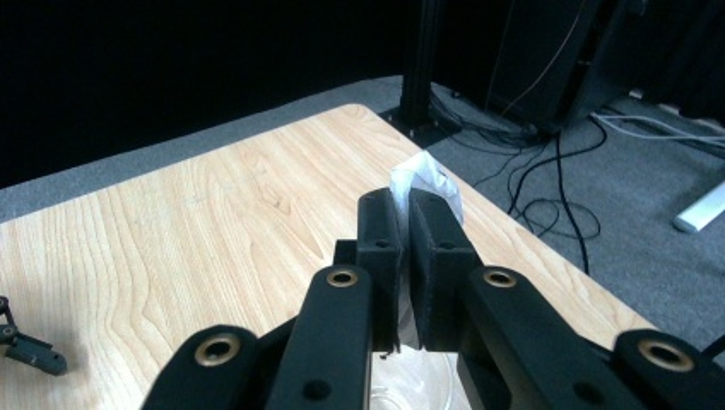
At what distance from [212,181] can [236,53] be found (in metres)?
0.94

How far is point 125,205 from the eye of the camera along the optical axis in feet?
1.36

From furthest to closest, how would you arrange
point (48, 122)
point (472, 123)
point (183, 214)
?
1. point (472, 123)
2. point (48, 122)
3. point (183, 214)

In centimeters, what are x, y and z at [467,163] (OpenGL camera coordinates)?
(41.4, 16.2, -145.4)

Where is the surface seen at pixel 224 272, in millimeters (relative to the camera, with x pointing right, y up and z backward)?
(-130, -65, -353)

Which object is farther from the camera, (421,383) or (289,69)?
(289,69)

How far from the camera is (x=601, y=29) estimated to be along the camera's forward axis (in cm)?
117.5

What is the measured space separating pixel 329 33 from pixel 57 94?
864 mm

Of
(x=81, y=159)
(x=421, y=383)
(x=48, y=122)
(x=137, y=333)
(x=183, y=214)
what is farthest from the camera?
(x=81, y=159)

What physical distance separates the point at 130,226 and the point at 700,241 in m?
1.53

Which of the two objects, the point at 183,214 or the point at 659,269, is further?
the point at 659,269

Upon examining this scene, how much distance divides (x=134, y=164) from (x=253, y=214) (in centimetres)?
120.6

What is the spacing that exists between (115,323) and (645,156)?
1.82 meters

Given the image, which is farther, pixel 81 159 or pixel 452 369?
pixel 81 159

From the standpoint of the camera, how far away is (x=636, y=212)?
49.64 inches

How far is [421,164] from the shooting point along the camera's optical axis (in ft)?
0.38

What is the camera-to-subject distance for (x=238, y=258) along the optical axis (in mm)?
365

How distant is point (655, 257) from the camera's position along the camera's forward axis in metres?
1.13

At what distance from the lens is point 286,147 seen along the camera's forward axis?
49.3cm

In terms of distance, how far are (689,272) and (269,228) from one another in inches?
50.54

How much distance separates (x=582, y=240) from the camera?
1.18 meters

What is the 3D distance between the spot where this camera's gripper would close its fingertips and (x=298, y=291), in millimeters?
247

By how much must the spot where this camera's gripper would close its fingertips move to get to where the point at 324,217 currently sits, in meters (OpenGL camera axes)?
(-0.050, -0.008, -0.291)

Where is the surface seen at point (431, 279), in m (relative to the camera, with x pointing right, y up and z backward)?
(0.015, -0.016, -0.077)

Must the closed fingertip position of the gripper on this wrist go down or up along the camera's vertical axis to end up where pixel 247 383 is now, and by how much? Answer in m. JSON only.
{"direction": "down", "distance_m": 0.019}

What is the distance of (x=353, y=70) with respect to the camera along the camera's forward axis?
153.0 centimetres

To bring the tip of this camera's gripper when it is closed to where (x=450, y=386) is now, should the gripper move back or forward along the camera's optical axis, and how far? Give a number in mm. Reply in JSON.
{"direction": "forward", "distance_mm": 165}
